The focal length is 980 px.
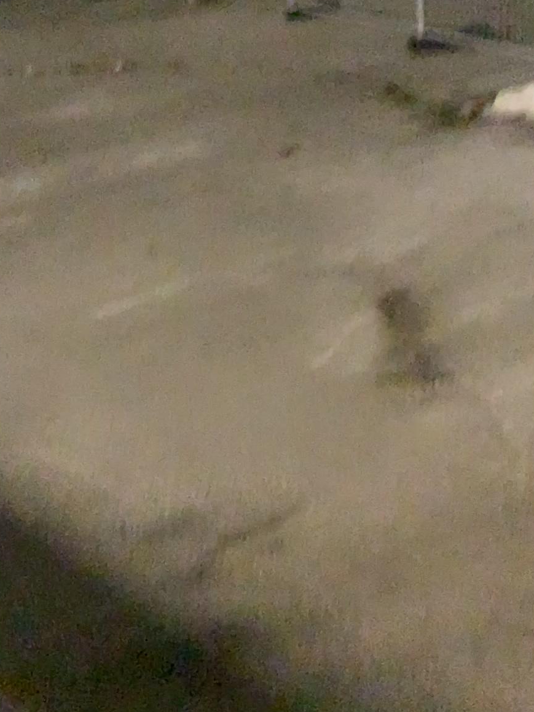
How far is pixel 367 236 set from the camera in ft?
12.8

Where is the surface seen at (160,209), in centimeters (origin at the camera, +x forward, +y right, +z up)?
(461, -51, 70)

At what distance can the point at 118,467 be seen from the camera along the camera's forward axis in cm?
258

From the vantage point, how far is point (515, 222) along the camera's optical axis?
3866 millimetres

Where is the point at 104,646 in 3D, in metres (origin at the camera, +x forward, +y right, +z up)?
(2.02, -0.33, -0.59)

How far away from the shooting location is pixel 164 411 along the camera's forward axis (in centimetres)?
281

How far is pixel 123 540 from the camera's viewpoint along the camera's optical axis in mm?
2317

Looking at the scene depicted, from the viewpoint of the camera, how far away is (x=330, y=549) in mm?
2226

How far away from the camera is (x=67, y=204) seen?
4894mm

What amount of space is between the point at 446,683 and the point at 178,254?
8.03ft

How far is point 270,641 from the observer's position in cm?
199

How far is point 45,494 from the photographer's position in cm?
250

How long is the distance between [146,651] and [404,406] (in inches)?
41.3

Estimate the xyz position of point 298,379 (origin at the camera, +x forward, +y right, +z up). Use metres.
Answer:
(2.91, 0.09, -0.07)

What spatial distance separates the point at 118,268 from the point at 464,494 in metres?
2.00

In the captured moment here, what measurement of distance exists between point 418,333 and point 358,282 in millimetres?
471
